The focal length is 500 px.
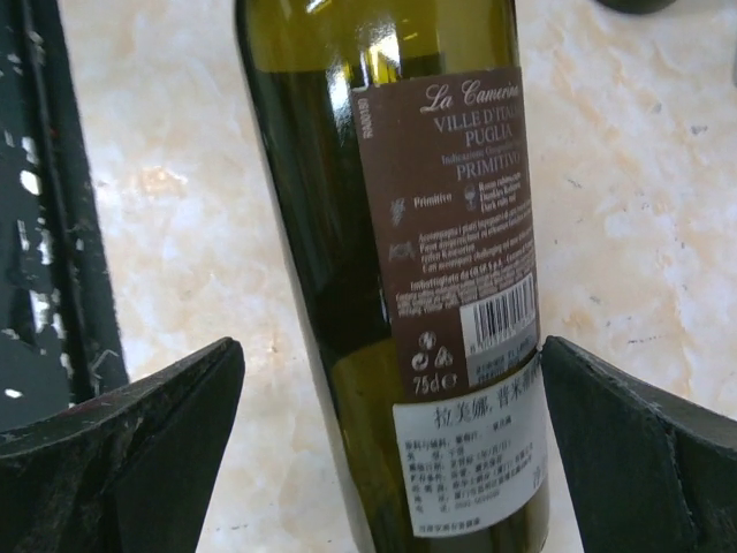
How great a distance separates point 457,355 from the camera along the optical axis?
12.6 centimetres

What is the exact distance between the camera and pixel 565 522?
0.220 meters

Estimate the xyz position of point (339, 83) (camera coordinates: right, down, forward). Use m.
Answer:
(-0.006, -0.042, 0.109)

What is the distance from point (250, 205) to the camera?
0.243m

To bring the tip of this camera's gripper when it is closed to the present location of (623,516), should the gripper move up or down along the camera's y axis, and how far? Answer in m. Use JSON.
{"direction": "down", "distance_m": 0.025}

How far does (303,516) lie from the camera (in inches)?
8.56

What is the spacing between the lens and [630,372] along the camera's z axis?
9.17 inches

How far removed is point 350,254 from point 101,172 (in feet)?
0.585

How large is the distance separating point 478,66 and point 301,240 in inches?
2.36

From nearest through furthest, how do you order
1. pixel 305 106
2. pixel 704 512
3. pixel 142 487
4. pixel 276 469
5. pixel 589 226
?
pixel 704 512 < pixel 142 487 < pixel 305 106 < pixel 276 469 < pixel 589 226

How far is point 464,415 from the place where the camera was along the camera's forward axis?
0.432 feet

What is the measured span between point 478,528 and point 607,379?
0.228ft

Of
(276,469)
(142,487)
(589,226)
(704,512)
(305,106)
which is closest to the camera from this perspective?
(704,512)

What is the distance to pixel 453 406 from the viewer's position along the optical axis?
13.0 cm

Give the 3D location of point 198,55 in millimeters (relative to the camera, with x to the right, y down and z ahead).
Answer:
(-85, -111, 257)

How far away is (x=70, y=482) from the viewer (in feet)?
0.241

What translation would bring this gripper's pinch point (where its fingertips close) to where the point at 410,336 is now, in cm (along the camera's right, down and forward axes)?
(0.3, -0.6, -2.5)

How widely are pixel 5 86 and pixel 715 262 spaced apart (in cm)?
36.3

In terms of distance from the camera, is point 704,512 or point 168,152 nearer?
point 704,512

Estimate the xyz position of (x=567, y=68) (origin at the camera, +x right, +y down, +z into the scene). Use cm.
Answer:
(10.8, -11.3, 26.3)

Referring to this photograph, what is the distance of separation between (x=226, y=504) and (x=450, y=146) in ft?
0.603

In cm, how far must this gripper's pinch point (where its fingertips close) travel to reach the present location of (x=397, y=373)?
2.1

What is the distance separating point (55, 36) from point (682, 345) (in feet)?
1.140

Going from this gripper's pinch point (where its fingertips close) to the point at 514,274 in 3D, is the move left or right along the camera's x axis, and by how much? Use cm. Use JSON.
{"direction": "right", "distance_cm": 3.1}

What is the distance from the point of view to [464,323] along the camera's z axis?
0.124 m

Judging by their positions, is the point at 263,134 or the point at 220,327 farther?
the point at 220,327
